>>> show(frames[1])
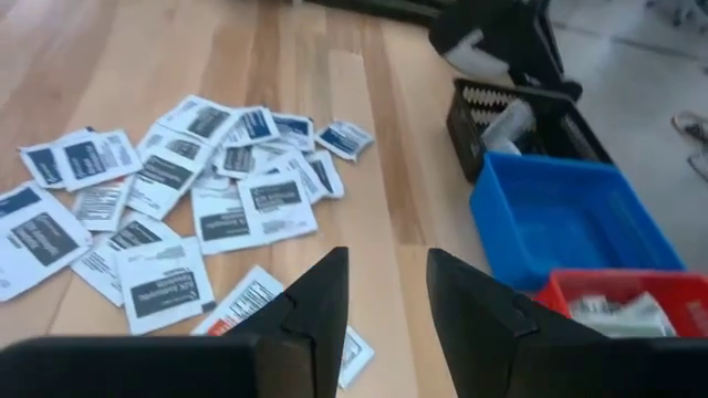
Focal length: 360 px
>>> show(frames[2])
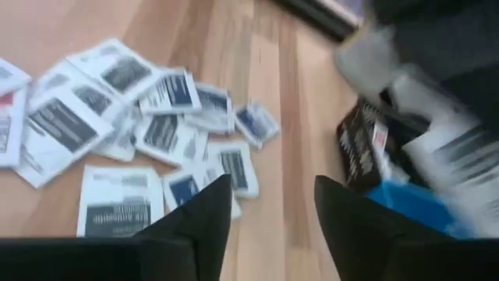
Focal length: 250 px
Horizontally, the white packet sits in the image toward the left.
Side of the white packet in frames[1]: left.
